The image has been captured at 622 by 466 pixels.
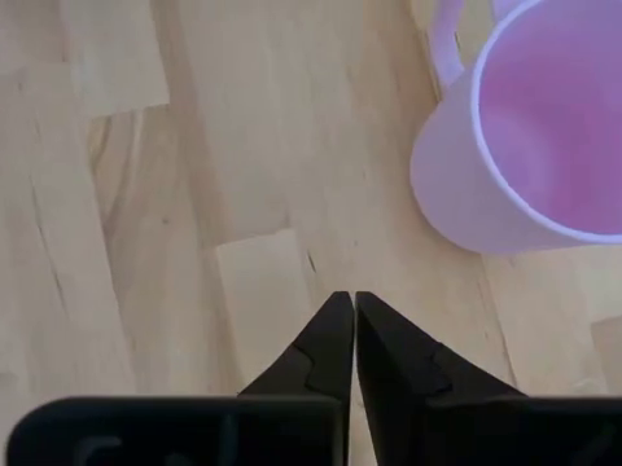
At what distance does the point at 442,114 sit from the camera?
0.540 feet

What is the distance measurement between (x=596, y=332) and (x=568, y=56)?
0.460 ft

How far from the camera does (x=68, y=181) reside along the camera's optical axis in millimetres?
213

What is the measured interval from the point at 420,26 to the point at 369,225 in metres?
0.116

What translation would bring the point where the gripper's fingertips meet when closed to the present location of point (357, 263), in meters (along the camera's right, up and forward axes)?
(0.011, 0.004, 0.106)

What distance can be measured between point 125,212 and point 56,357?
77 millimetres

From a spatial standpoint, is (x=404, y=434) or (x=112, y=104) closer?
(x=404, y=434)

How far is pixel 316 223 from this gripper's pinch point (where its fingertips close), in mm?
111

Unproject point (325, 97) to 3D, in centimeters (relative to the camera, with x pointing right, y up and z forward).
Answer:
(0.8, 7.2, 22.5)

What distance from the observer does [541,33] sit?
15.7 cm

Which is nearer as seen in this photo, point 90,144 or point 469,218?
point 469,218

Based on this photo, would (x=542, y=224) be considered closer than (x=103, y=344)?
Yes

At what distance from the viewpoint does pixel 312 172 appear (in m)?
0.220

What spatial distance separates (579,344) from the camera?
0.704 ft

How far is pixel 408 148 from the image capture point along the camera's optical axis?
0.734 feet

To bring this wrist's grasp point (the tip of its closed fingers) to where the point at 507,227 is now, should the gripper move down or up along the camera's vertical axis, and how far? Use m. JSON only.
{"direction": "up", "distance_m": 0.022}

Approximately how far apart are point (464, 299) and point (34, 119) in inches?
9.41

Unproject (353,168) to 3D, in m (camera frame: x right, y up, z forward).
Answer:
(0.022, 0.034, 0.221)

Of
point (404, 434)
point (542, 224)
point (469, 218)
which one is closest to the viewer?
point (404, 434)

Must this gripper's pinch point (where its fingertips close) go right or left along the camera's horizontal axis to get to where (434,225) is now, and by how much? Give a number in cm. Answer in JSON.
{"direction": "right", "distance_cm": 5.1}

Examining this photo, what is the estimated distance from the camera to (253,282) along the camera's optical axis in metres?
0.211

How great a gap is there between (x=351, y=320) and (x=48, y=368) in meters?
0.182

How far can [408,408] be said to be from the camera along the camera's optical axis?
65 millimetres

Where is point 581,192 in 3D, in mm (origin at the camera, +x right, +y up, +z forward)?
(123, 19, 188)

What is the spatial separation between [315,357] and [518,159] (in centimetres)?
19.2

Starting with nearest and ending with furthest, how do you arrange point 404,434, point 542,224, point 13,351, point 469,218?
point 404,434 → point 542,224 → point 469,218 → point 13,351

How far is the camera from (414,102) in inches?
8.93
